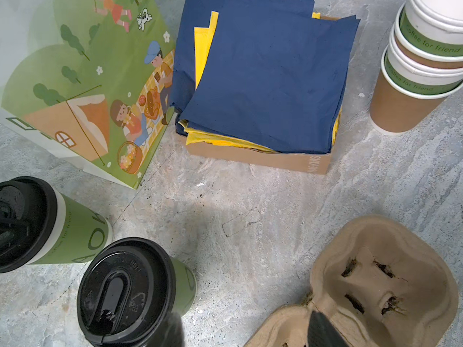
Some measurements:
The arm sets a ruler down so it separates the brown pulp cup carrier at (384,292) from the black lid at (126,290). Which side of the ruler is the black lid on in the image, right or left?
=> left
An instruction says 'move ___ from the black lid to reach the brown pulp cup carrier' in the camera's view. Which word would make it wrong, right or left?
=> left
